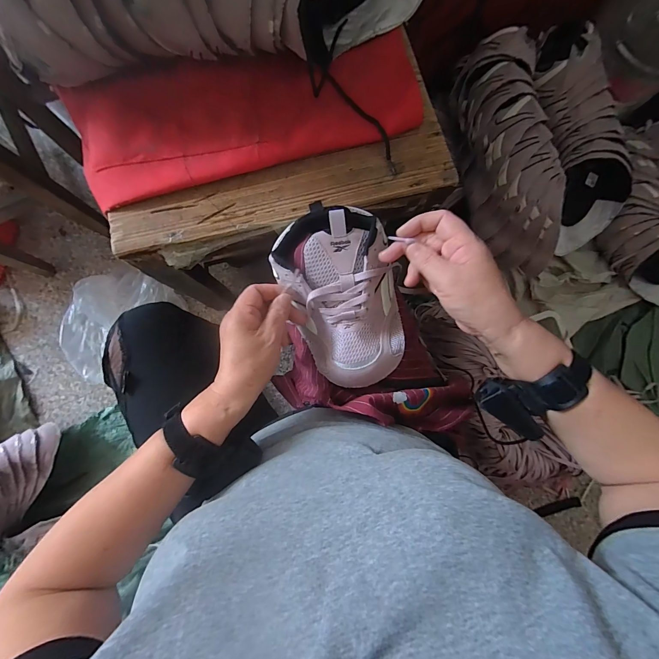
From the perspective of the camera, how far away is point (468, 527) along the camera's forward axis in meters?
0.195

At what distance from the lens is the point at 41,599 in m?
0.239

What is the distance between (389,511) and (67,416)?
900mm

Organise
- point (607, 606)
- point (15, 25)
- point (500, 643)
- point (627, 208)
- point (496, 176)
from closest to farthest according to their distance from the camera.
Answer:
point (500, 643) → point (607, 606) → point (15, 25) → point (496, 176) → point (627, 208)

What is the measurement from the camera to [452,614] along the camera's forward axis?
16.6 centimetres

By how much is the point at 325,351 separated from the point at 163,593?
9.85 inches

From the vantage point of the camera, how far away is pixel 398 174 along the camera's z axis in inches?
15.81

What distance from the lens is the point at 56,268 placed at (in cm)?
81.3

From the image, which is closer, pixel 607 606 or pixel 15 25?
pixel 607 606

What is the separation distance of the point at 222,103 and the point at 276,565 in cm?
46.0

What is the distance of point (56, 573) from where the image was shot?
0.813 feet

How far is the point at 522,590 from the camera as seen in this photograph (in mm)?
174

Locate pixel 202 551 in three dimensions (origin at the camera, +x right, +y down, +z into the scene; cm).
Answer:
(-7.8, 13.6, 19.7)

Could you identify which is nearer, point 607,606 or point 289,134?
point 607,606

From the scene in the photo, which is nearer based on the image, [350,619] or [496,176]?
[350,619]

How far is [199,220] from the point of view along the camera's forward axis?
0.383 meters

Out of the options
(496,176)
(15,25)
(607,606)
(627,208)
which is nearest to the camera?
(607,606)

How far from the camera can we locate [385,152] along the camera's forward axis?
0.397m

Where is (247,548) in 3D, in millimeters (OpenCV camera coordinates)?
(-52, 137, 202)

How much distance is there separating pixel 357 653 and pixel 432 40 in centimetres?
91.4

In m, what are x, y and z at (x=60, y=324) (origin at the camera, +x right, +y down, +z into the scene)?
(-0.668, -0.012, 0.800)

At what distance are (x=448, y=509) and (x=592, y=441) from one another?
0.203 m

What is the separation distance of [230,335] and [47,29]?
33.6 centimetres
